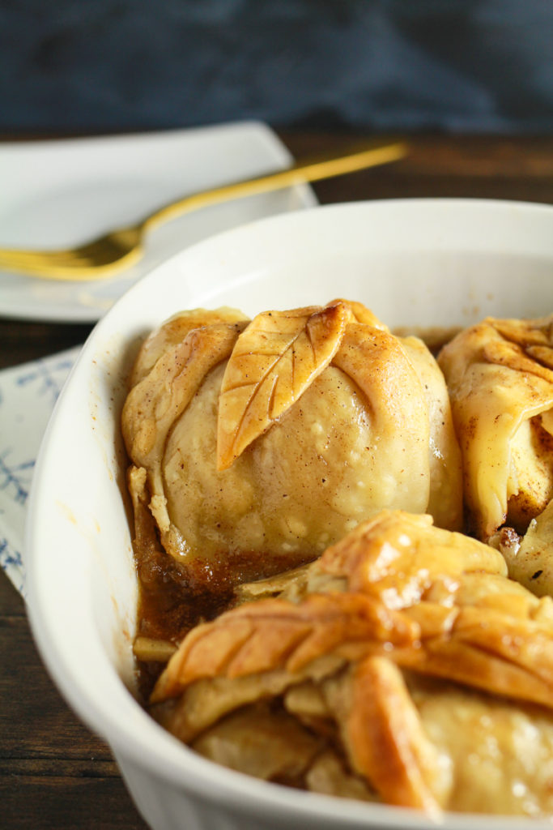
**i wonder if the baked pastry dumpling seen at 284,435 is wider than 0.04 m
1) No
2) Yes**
2)

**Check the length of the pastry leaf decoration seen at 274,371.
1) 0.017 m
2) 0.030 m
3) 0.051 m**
3)

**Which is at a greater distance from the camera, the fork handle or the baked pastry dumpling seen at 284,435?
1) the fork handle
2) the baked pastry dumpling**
1)

